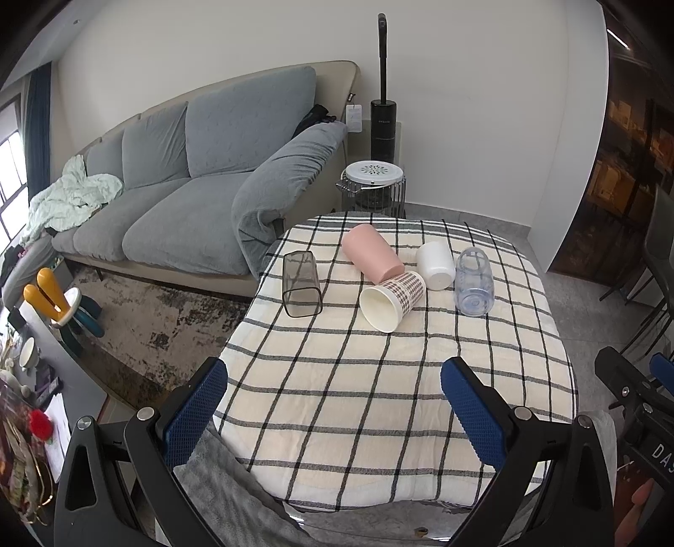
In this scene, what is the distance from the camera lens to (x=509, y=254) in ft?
1.62

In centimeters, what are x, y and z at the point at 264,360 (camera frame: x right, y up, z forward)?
(-10.1, -11.0, 36.3)

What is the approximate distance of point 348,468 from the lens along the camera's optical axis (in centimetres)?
25.2

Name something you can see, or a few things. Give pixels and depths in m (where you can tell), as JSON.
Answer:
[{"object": "checked tablecloth", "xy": [379, 400], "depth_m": 0.313}, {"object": "grey sofa", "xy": [190, 181], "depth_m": 1.172}, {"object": "checked paper cup", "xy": [392, 301], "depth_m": 0.346}, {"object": "wire side table", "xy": [373, 185]}, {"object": "smoky clear square cup", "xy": [301, 289]}, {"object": "white cup", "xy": [436, 266], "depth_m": 0.404}]

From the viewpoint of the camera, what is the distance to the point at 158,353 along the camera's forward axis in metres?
0.90

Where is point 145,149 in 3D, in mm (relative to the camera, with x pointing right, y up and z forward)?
(-1216, 895, 1175)

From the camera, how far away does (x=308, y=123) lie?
0.93m

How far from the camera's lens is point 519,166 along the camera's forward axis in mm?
1060

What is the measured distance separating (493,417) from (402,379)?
0.942 ft

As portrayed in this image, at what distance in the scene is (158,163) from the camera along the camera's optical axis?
3.972 feet

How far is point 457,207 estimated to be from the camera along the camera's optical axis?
1378 millimetres

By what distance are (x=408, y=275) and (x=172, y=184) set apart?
1412 mm

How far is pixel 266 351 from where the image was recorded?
1.226ft

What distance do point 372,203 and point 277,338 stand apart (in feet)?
1.91

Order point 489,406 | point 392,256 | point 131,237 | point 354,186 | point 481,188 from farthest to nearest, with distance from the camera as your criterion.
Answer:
point 481,188 → point 131,237 → point 354,186 → point 392,256 → point 489,406

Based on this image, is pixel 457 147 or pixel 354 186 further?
pixel 457 147

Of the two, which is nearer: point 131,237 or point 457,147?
point 131,237

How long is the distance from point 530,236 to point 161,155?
7.839ft
